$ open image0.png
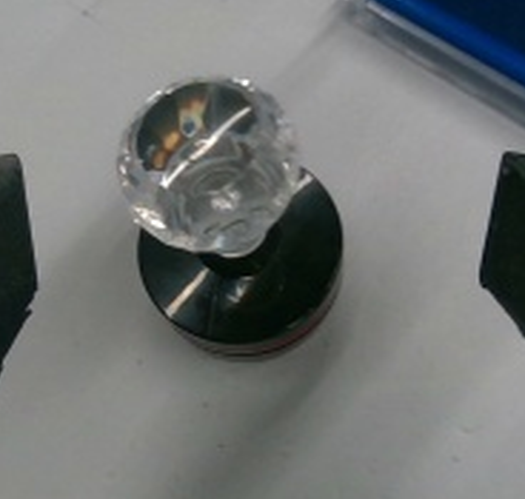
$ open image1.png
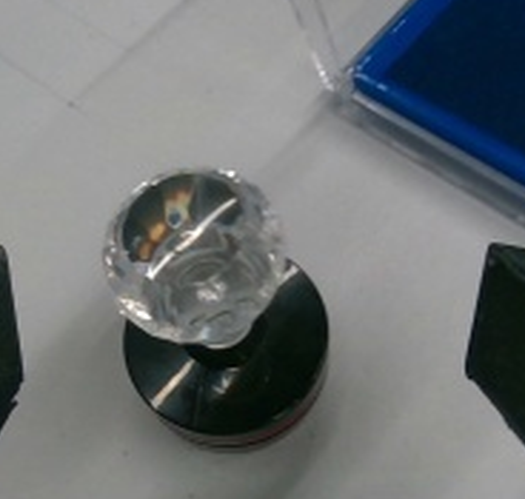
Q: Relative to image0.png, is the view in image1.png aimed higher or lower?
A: Higher
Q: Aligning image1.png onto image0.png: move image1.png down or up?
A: Up
